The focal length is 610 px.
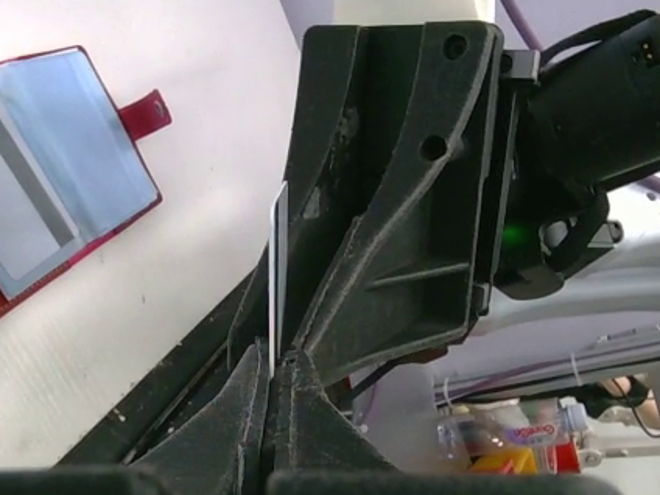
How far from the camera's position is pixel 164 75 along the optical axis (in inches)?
17.42

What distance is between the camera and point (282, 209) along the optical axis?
0.613ft

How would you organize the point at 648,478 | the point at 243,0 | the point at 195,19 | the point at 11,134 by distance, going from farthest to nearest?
the point at 648,478 > the point at 243,0 > the point at 195,19 > the point at 11,134

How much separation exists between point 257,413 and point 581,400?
33.49 inches

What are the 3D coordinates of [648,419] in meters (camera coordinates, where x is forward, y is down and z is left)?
(0.798, 0.227, -0.420)

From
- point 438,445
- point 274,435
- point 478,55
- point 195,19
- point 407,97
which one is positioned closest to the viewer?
point 274,435

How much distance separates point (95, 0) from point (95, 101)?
8.6 centimetres

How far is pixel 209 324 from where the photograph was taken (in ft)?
1.36

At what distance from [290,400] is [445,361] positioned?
0.75m

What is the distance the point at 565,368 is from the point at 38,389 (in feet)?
2.15

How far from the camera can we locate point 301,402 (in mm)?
103

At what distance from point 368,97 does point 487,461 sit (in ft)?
2.23

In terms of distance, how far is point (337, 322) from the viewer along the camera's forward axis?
0.537ft

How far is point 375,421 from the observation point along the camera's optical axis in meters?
0.61

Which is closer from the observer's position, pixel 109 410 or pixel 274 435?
pixel 274 435

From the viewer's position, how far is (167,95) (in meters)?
0.44

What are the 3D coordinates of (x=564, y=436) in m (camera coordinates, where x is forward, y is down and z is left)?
(0.723, 0.227, -0.281)

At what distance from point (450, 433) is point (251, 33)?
20.89 inches

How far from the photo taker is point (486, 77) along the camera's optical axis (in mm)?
193

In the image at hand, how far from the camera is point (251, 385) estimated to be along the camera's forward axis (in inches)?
4.46

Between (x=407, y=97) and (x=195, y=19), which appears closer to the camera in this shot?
(x=407, y=97)

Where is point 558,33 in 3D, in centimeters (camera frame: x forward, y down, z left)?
(65.8, -22.3, -23.8)

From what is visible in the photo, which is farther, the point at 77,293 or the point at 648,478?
the point at 648,478
